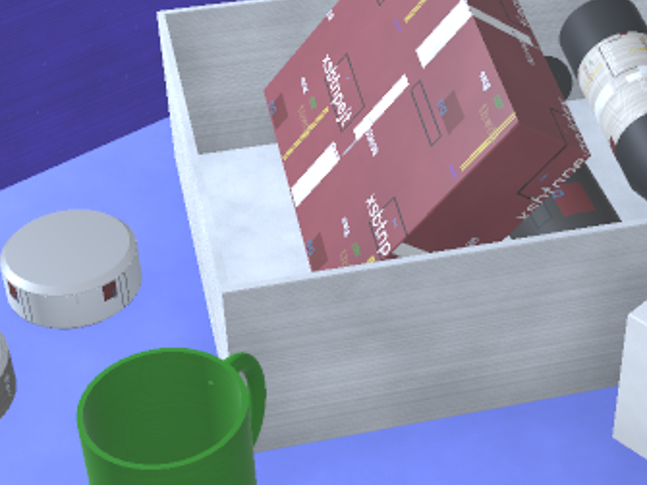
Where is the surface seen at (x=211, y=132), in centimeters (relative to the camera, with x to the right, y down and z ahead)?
(-8.0, -7.9, 101.0)

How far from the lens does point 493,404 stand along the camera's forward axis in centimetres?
80.9

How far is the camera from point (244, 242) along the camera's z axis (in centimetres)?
93.7

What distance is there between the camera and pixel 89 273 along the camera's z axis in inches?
34.15

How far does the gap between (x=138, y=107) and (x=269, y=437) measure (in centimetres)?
60.7

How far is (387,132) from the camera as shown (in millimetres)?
809

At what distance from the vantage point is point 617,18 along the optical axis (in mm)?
950

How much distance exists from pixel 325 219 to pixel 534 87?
0.152 metres

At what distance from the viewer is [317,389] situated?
77.2 centimetres

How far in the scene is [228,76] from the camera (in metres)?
0.985

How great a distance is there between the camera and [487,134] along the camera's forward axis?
2.414ft

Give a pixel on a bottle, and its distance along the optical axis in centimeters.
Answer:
[640, 105], 89.7 centimeters

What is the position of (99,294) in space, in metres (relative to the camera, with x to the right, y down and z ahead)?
(-0.137, 0.032, 0.867)
